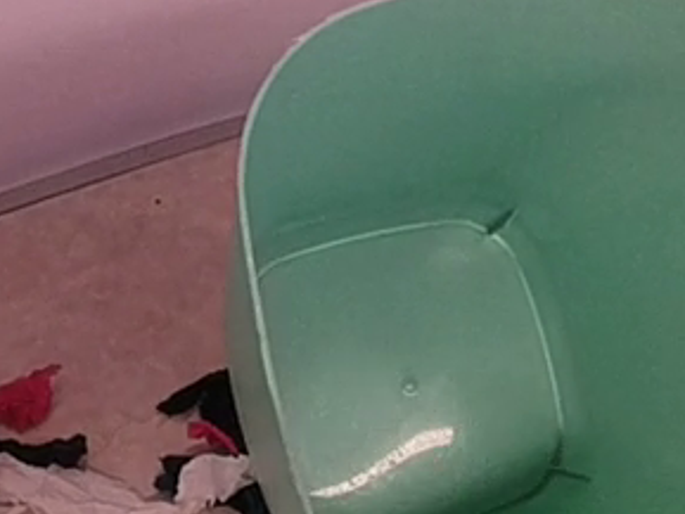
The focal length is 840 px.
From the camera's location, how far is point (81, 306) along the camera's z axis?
1.874 ft

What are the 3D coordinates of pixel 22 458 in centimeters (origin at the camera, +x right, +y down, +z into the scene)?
(-19.4, 11.9, 47.0)

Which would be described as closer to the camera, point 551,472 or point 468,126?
point 468,126

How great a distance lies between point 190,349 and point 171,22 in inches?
10.30

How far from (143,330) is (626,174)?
35.9 cm

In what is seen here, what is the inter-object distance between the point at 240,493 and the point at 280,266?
0.15 meters

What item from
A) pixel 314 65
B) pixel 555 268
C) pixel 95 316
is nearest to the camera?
pixel 314 65

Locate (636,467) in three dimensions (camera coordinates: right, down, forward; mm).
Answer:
(136, 99, 367)

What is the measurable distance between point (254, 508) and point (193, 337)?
142 mm

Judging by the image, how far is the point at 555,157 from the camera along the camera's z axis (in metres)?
0.36

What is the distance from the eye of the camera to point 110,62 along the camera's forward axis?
630 millimetres

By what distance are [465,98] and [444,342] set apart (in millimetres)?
171

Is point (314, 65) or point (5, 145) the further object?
point (5, 145)

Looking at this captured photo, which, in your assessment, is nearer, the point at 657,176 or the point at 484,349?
the point at 657,176

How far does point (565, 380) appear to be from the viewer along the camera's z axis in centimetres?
42.8

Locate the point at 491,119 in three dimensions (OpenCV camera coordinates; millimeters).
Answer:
(58, -54, 324)

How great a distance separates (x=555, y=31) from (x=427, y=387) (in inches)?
8.81

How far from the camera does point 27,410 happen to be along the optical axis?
0.50 m

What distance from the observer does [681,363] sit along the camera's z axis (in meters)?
0.34

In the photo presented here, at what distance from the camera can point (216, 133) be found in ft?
2.44

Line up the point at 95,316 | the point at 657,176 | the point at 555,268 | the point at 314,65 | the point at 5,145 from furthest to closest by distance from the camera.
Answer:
the point at 5,145, the point at 95,316, the point at 555,268, the point at 657,176, the point at 314,65

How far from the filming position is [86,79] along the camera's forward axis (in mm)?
629

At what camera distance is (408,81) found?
269 mm
